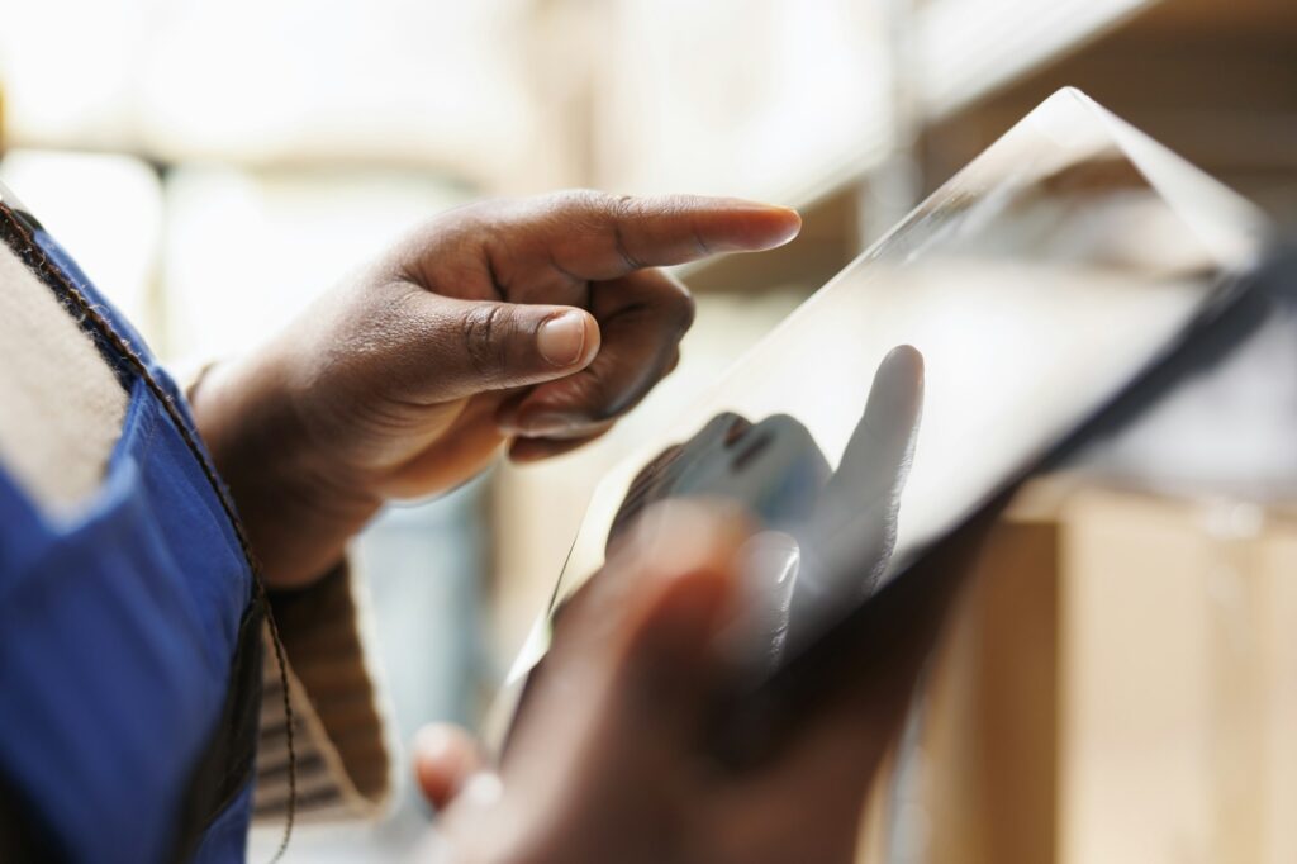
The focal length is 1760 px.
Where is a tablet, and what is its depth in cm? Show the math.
Location: (941, 375)
Endpoints: (488, 732), (1201, 174)
Size in pixels = sqrt((1201 - 488)**2 + (732 - 174)**2) = 905 px
True size ~ 22.0 cm
Distance from the camera = focal length * true size / size in pixels = 1760 * 22.0 / 905 = 42.8 cm
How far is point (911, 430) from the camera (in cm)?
38.3
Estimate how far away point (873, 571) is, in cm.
34.8
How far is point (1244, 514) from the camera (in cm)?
57.1
